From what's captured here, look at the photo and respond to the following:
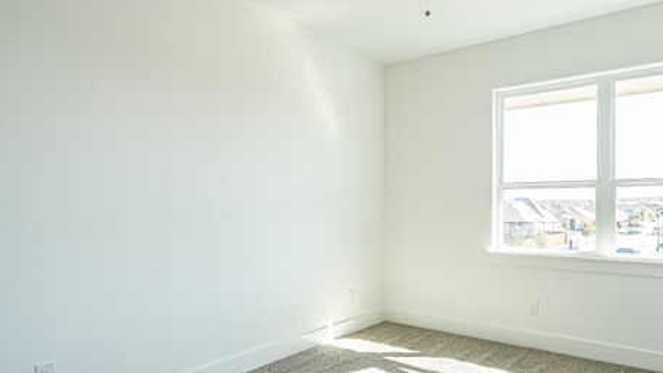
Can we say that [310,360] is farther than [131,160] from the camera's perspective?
Yes

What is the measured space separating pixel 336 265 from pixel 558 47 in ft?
8.79

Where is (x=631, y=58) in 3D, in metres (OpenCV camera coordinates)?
(2.28, -0.98, 3.23)

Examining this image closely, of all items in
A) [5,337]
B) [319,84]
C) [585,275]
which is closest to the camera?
[5,337]

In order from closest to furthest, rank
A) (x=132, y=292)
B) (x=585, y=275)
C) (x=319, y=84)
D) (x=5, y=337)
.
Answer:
1. (x=5, y=337)
2. (x=132, y=292)
3. (x=585, y=275)
4. (x=319, y=84)

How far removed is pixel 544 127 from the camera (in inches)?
149

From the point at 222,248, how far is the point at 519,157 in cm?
264

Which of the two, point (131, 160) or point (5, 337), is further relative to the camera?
point (131, 160)

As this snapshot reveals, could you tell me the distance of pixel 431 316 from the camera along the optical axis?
14.1ft

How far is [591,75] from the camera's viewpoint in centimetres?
344

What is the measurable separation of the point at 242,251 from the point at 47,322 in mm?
1235

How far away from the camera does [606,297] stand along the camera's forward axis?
3.29 meters

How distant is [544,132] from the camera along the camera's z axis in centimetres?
378

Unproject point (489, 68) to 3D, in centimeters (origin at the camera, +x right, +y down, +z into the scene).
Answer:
(145, -108, 400)

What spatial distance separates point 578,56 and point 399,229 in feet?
7.47

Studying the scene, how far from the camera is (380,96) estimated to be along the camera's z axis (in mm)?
4746

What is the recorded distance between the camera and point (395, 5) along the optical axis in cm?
334

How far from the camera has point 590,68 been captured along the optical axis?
3.43m

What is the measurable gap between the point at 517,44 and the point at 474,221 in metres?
1.61

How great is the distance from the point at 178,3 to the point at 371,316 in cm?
322

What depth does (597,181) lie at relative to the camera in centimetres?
342

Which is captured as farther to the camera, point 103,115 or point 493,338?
point 493,338

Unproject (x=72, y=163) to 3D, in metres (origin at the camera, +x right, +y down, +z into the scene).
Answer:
(-1.36, -0.12, 2.52)
